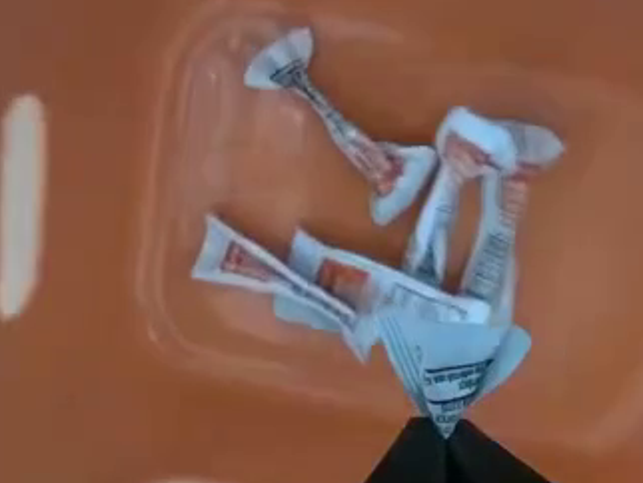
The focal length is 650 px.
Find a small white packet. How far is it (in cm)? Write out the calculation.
Position in the image: (396, 168)
Endpoints: (270, 44), (414, 197)
Size in the image = sqrt((414 - 270)^2 + (197 - 44)^2) = 210 px
True size ≈ 5.6 cm
Depth = focal length * true size / size in the image = 650 * 5.6 / 210 = 17.3 cm
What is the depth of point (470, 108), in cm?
17.7
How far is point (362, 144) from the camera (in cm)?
17.9
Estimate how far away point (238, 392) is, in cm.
20.5
